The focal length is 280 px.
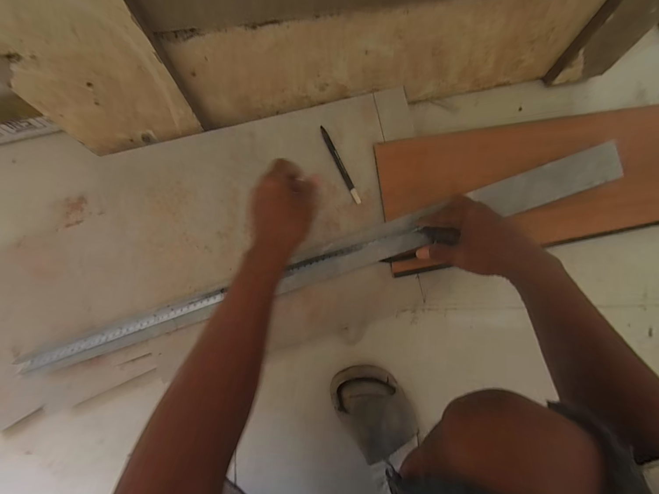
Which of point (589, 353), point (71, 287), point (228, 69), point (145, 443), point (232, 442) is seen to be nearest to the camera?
point (145, 443)

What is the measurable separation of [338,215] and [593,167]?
0.418m

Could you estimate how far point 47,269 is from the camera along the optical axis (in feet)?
1.376

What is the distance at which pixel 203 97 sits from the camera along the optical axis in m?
0.388

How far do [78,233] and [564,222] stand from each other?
2.516ft

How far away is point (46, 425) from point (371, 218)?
0.618 metres

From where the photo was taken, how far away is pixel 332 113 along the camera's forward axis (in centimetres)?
43.1

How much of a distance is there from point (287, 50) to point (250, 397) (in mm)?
402

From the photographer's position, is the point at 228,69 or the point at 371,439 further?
the point at 371,439

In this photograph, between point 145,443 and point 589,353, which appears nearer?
point 145,443

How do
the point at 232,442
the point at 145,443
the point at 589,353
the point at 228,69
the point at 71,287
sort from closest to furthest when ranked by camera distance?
the point at 145,443
the point at 232,442
the point at 589,353
the point at 228,69
the point at 71,287

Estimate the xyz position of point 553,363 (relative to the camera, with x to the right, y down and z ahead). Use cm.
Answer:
(24.3, 12.7, 30.6)

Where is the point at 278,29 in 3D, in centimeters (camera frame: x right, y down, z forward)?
(-6.0, -25.4, 33.0)

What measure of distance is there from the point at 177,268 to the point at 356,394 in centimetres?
34.5

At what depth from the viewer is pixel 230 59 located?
351mm

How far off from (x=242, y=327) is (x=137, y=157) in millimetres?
305

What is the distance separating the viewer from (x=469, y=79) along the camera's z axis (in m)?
0.471

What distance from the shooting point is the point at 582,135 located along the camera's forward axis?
481mm

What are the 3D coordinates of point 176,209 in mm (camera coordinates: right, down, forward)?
(-224, -56, 414)

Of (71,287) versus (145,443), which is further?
(71,287)

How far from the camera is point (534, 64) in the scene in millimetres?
471

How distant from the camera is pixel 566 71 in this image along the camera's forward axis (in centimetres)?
47.9

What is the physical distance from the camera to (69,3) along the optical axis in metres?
0.250
